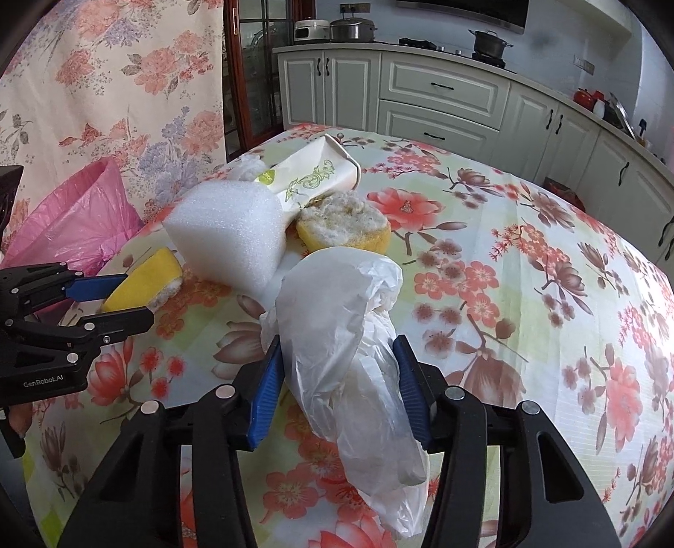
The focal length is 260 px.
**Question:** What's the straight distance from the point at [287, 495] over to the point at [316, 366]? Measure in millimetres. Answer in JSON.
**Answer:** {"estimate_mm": 80}

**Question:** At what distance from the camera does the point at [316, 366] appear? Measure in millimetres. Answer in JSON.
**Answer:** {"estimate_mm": 96}

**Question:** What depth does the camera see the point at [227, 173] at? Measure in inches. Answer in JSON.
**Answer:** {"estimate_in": 12.1}

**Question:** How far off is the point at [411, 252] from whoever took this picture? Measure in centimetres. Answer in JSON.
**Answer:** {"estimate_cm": 20.6}

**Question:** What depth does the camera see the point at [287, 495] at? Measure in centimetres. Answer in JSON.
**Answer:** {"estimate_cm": 9.8}

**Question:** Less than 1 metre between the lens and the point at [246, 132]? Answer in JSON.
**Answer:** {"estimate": false}

